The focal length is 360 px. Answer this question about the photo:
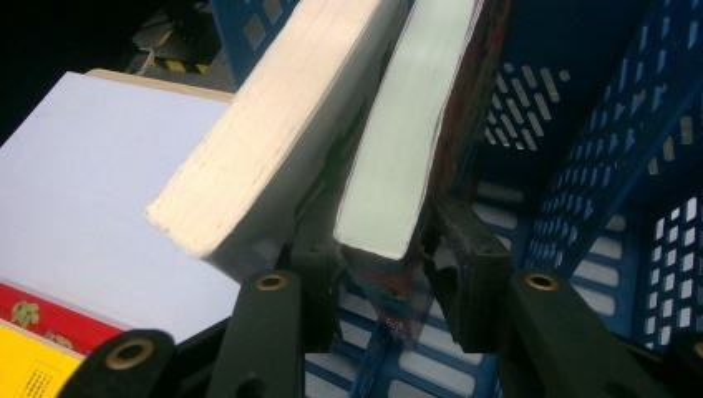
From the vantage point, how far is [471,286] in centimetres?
7.3

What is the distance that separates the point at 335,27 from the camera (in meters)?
0.08

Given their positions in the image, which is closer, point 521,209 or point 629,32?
point 629,32

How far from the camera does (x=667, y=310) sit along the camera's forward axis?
229mm

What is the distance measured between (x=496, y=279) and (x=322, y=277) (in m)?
0.04

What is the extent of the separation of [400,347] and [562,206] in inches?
6.32

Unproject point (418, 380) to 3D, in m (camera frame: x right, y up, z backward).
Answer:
(0.052, -0.140, -0.277)

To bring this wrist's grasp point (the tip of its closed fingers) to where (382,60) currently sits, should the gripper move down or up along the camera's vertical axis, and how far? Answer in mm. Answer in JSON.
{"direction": "up", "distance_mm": 41}

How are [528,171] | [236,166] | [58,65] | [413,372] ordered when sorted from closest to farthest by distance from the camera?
[236,166]
[413,372]
[528,171]
[58,65]

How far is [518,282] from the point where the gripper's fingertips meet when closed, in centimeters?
5.0

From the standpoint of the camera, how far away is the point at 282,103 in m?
0.07

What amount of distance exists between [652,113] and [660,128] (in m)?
0.01

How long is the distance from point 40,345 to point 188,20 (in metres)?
1.54

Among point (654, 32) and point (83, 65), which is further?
point (83, 65)

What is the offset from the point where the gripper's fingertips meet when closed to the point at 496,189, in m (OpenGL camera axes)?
(0.126, 0.015, -0.221)

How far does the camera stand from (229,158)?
6.3cm

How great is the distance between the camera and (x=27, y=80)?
3.776ft

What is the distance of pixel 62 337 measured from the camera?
0.34 m

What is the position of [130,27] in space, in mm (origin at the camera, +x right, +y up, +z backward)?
(-938, 730, -1519)

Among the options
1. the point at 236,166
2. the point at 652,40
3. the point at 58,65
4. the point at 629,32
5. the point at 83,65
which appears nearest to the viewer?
the point at 236,166

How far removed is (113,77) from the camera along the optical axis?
54.6 cm

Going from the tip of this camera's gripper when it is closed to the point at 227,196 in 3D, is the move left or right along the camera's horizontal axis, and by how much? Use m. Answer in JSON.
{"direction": "left", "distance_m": 0.029}

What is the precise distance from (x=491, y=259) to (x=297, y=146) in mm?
43

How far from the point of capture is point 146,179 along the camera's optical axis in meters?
0.42

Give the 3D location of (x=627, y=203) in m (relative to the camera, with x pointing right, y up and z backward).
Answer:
(0.229, -0.003, -0.295)

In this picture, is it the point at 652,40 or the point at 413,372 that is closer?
the point at 652,40

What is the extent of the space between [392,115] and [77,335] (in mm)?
403
